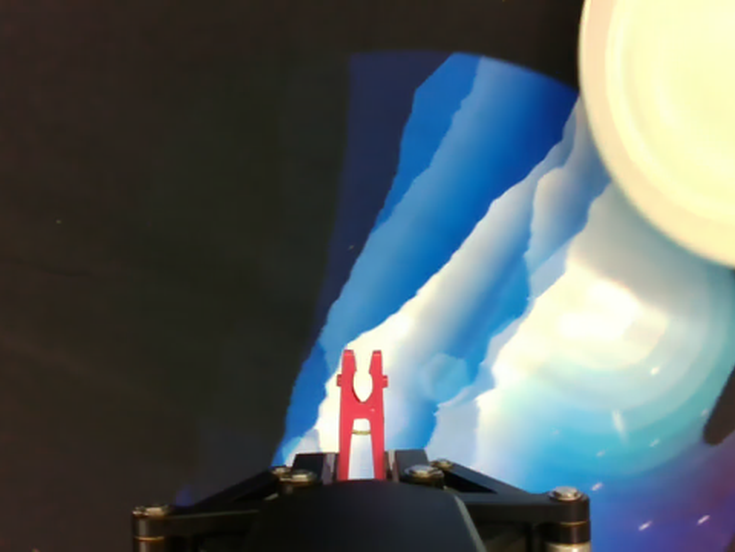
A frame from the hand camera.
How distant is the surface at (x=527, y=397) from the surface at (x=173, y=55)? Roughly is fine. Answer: Roughly 10 inches.
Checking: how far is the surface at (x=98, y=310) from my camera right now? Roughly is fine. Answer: Close to 13 inches.
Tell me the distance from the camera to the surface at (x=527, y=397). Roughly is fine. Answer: It's roughly 14 inches from the lens.
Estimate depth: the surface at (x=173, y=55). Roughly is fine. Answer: It's about 13 inches away.
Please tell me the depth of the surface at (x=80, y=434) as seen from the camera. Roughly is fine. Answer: Roughly 14 inches from the viewpoint.
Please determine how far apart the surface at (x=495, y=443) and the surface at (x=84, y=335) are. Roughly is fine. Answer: The distance is about 8 inches.
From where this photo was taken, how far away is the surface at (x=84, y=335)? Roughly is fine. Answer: 13 inches.
